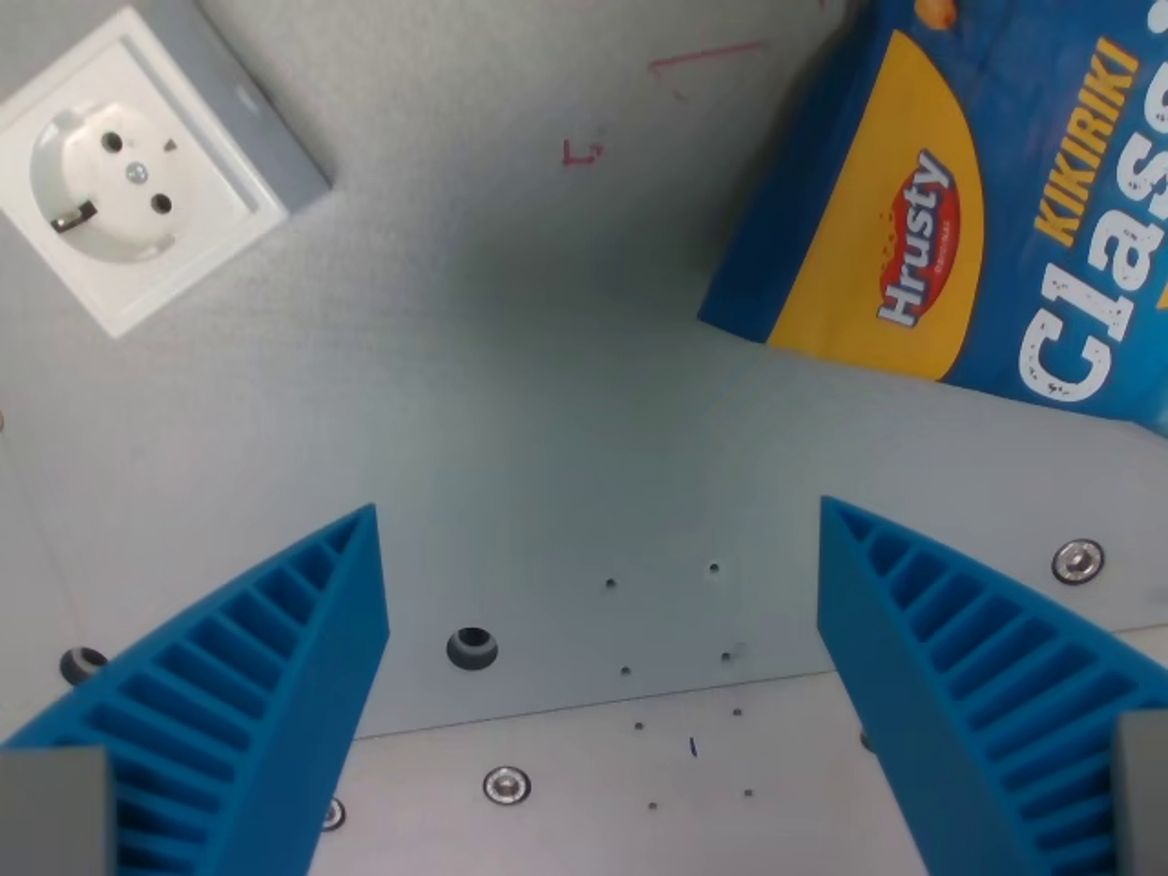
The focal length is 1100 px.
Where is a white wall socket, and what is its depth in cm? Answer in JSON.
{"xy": [148, 163], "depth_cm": 24.7}
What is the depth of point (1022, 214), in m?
0.261
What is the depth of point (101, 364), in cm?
29.0
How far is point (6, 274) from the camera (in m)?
0.279
